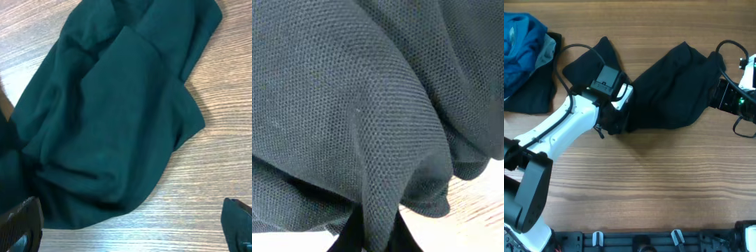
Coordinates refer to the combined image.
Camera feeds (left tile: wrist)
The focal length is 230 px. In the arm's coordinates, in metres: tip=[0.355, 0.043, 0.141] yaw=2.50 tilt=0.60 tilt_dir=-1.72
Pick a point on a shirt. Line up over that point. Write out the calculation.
Shirt: pixel (90, 118)
Spot straight below the gripper: (182, 171)
Gap right in the image ≈ -0.106 m
Gap up in the image ≈ 0.058 m
Image right, in the arm's axes = (cos(yaw), sin(yaw)) = (cos(2.50), sin(2.50)) = (-0.801, 0.598)
Image up, in the arm's axes = (-sin(yaw), cos(yaw)) = (-0.598, -0.801)
Move = gap right × image right + gap up × image up = -0.106 × (-0.801, 0.598) + 0.058 × (-0.598, -0.801) = (0.050, -0.110) m
Target = tip + move = (0.355, 0.043) + (0.050, -0.110) = (0.405, -0.067) m
Length of the move = √(0.050² + (-0.110)²) = 0.121 m
Lined up before moving (within 0.02 m)? 0.121 ≥ 0.02, so no
